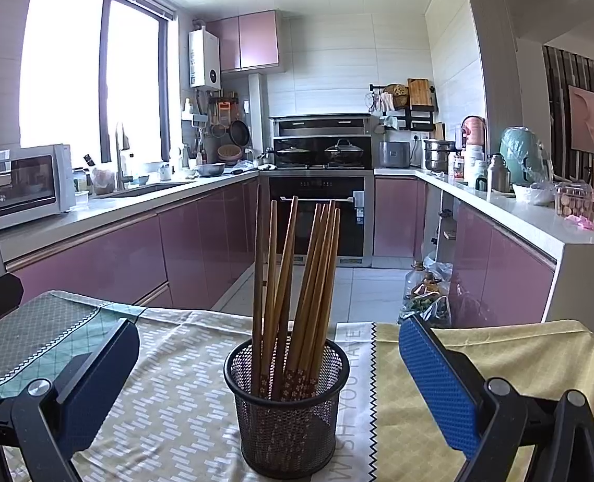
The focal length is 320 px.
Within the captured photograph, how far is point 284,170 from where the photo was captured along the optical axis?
95.76 inches

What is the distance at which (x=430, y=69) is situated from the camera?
2.503 metres

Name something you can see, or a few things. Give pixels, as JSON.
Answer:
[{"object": "white counter", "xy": [579, 237]}, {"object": "black mesh cup", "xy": [287, 409]}]

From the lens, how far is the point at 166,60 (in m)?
2.155

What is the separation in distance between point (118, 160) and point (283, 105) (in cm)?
178.4

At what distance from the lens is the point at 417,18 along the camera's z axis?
2.363 m

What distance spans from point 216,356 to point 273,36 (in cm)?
282.8

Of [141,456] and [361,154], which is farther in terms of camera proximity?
[361,154]

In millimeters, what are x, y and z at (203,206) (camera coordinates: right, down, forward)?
(-497, -182, 1658)

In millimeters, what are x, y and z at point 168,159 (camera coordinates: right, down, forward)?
(-1026, -660, 2381)

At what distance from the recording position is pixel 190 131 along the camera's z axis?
2390 mm

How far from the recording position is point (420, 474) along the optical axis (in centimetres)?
19.5

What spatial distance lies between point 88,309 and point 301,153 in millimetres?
2314

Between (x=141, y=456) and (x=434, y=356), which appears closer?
(x=434, y=356)

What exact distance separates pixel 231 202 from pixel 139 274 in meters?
1.056

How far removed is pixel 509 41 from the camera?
4.272ft

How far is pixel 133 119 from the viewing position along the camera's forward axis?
6.411 ft
